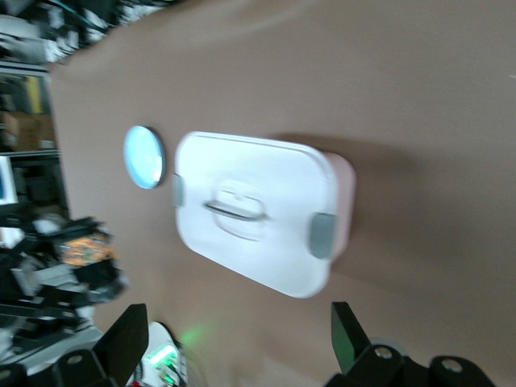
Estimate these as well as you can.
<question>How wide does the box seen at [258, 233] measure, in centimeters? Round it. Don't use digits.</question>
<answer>Twenty-three centimetres.</answer>
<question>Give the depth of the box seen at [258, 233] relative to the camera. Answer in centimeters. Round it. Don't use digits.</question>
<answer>Fifty centimetres.</answer>
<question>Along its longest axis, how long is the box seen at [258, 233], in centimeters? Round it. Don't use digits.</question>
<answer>Thirty-three centimetres.</answer>
